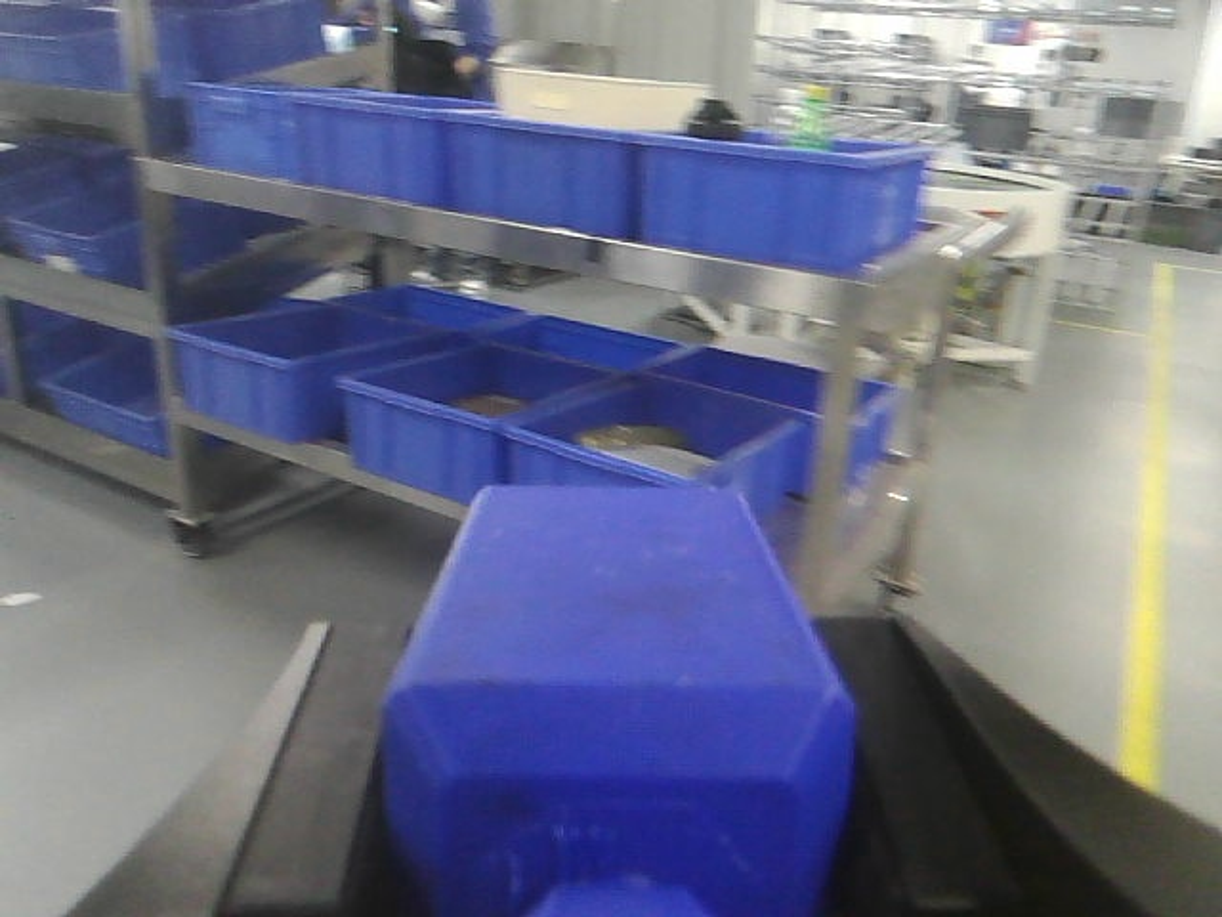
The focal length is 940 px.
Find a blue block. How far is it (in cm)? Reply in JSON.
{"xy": [621, 707], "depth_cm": 7.9}
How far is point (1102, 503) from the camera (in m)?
3.050
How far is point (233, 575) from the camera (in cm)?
225.2
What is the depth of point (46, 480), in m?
2.638
